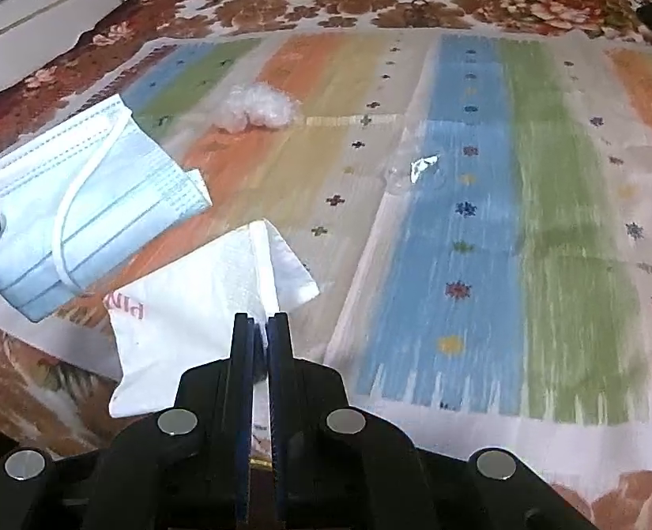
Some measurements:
**How far into the scene is the surface at x=416, y=167, counting from the camera?**
roughly 549 mm

**How far is the surface at x=47, y=268 from me, looking through this camera?**
roughly 151 mm

**how far apart the surface at x=574, y=340 and the surface at x=416, y=136**
roughly 345 mm

**Compute the depth of the surface at x=407, y=186 in camera coordinates.**
roughly 526 mm

